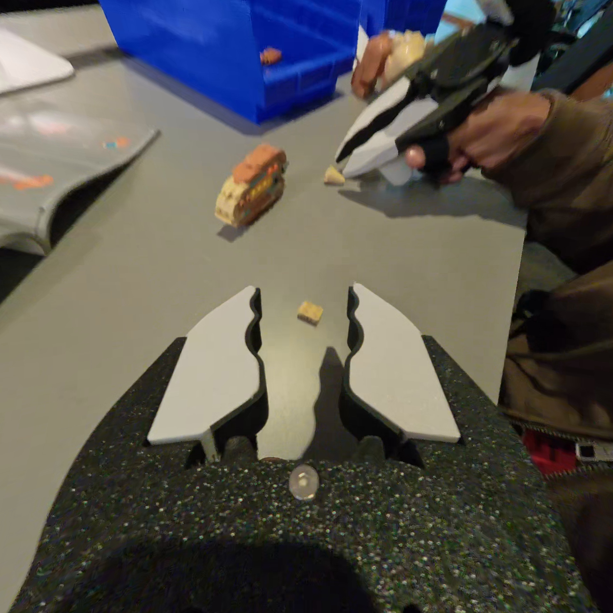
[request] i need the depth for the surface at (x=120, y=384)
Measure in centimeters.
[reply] It's about 15.0 cm away.
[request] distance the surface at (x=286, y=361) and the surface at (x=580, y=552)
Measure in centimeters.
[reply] About 16.3 cm apart.
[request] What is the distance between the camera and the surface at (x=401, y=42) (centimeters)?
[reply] Around 34.5 cm.
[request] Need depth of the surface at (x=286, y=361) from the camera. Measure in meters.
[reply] The depth is 0.173 m.
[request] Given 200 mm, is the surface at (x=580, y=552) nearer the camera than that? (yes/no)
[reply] Yes.
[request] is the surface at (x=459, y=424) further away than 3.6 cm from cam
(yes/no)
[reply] Yes.
